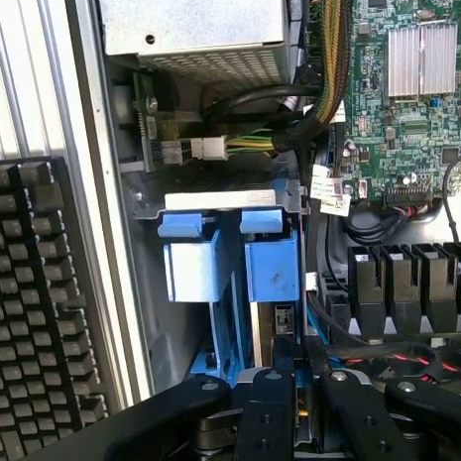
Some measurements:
Could you tell me the width of the small silver heatsink at <421, 52>?
~4.4 cm
